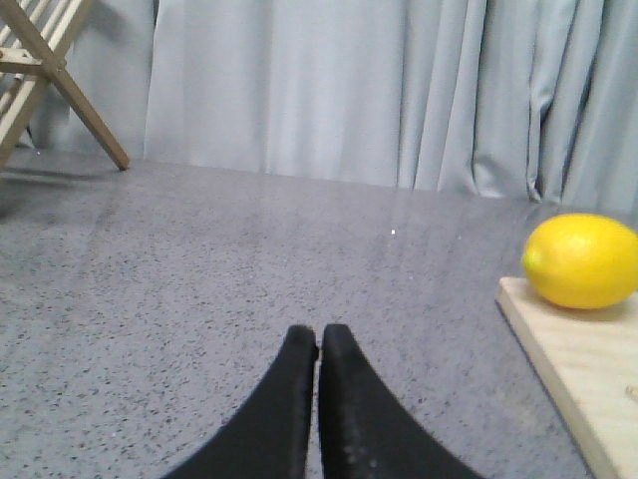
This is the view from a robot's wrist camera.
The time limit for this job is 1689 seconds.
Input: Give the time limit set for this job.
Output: 1689 seconds
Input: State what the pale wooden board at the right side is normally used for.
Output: A board like this is normally used for cutting or serving food.
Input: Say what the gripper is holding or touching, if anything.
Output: The gripper does not appear to be holding anything.
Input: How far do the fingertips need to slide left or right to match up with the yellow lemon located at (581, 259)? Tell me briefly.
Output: Close to 17.2 cm to the right.
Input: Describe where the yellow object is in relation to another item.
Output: The yellow object is on the pale wooden board.
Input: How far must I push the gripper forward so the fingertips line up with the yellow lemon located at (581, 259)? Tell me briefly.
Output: Around 19.1 cm forward.
